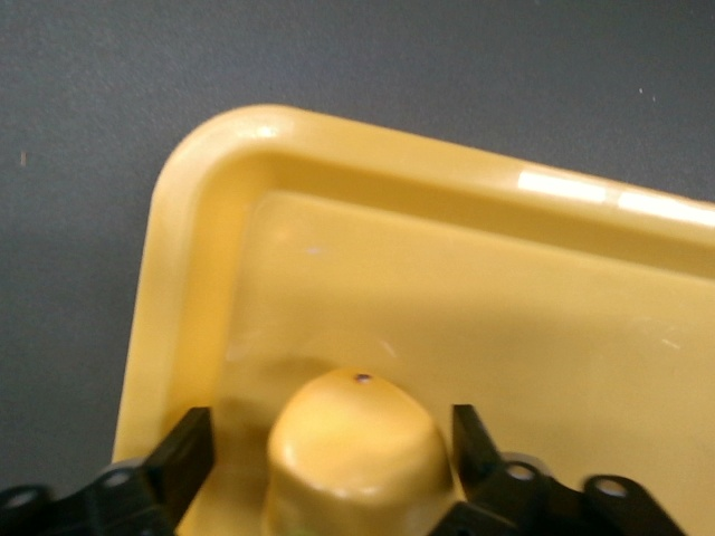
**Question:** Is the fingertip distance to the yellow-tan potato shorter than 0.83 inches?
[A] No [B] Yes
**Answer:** A

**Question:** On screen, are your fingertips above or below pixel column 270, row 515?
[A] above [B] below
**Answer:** A

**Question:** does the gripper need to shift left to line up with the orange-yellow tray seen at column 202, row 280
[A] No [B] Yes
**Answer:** B

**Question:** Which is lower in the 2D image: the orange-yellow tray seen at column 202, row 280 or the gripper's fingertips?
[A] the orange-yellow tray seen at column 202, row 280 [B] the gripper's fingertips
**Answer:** B

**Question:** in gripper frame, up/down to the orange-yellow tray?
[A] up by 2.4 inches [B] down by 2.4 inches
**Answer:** A

